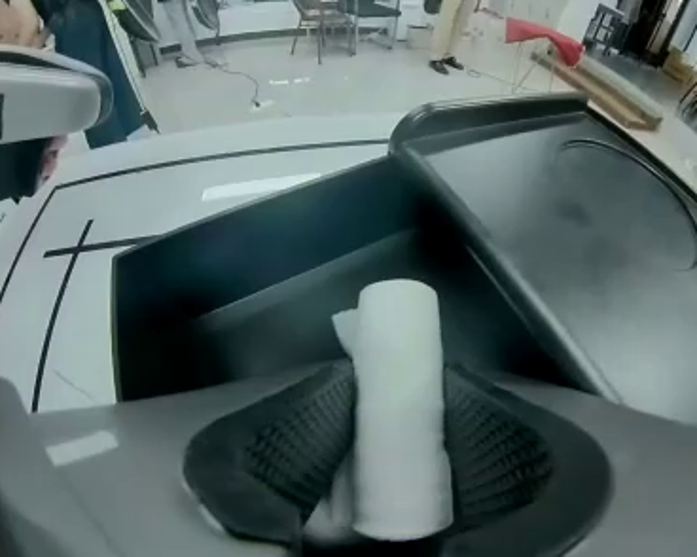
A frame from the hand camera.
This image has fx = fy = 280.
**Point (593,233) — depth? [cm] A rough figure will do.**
Point (593,233) sits about 8 centimeters away.

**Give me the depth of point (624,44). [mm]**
Somewhere near 2277 millimeters.

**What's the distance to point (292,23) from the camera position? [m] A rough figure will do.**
2.59 meters from the camera.

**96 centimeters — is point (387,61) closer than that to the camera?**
No

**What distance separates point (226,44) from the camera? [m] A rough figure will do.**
Roughly 2.60 meters.

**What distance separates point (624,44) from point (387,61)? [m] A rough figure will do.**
It comes to 4.38 meters.

